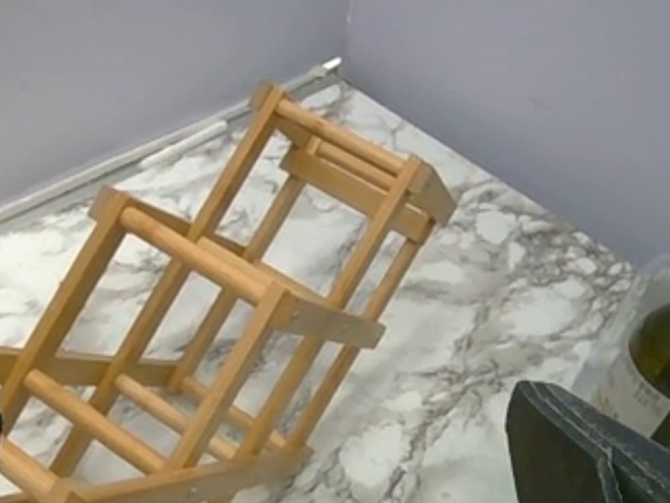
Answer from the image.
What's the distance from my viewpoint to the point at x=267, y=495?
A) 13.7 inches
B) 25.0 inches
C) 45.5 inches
B
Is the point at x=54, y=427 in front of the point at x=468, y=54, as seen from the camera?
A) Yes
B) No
A
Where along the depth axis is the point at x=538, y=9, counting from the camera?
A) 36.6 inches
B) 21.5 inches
A
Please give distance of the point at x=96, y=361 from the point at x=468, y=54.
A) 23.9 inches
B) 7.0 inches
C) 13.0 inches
A
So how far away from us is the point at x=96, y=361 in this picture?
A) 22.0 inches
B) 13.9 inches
A
